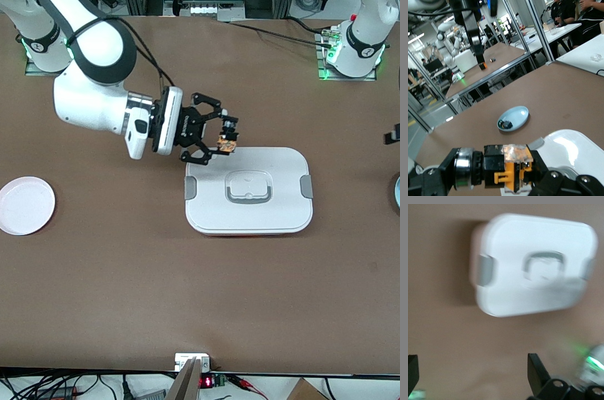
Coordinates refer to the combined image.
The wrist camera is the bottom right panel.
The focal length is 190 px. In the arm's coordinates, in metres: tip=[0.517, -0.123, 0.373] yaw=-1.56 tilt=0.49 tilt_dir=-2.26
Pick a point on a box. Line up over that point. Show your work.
Box: at (532, 266)
Spot straight below the gripper: (427, 260)
Offset right in the image ≈ 0.226 m
Offset up in the image ≈ -0.005 m
Image right, in the arm's axes = (cos(yaw), sin(yaw)) = (cos(-1.56), sin(-1.56)) = (0.011, -1.000)
Image up, in the arm's axes = (-sin(yaw), cos(yaw)) = (1.000, 0.011)
Move = offset right * image right + offset up * image up = 0.226 * (0.011, -1.000) + (-0.005) * (1.000, 0.011) = (-0.003, -0.226) m
Target = tip + move = (0.517, -0.123) + (-0.003, -0.226) = (0.514, -0.349) m
Distance to move = sqrt((-0.003)^2 + (-0.226)^2) = 0.226 m
Lined up already (within 0.02 m)? 0.226 >= 0.02, so no
